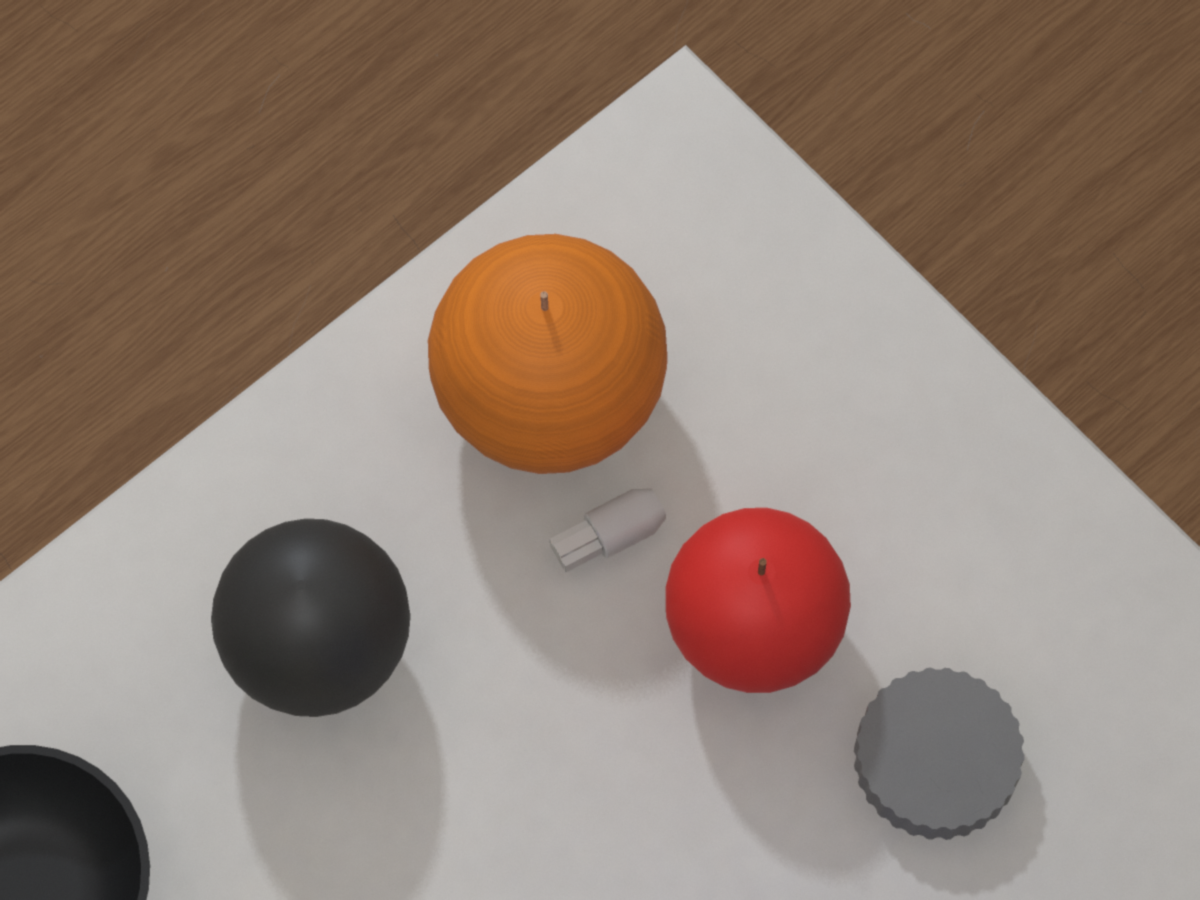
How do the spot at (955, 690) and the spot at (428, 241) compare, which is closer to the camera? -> spot at (955, 690)
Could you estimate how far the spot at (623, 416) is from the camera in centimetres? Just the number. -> 95.4
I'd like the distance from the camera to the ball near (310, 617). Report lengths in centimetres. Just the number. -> 91.5
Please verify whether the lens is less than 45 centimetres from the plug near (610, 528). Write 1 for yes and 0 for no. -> 0
